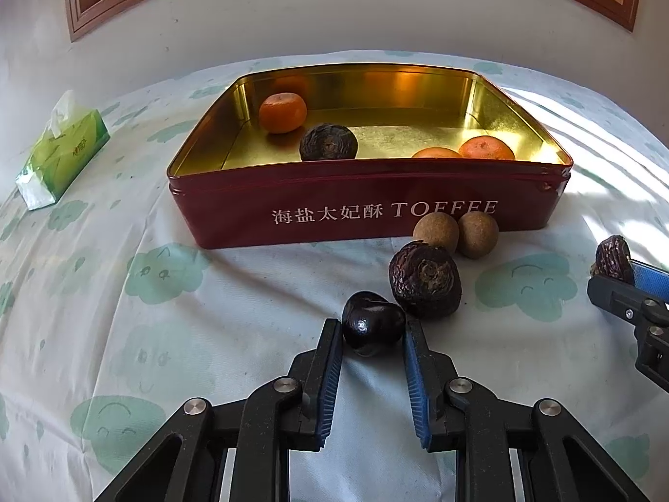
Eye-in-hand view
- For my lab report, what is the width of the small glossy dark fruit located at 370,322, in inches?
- Probably around 1.0 inches.
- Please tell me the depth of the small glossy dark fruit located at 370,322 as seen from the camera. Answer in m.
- The camera is 0.109 meters from the small glossy dark fruit located at 370,322.
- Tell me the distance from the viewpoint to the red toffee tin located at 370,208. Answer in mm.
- 150 millimeters, roughly.
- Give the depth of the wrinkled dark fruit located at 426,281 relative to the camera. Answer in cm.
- Estimated at 12.4 centimeters.
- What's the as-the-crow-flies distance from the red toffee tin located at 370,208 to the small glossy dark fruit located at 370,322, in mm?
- Around 63 millimeters.
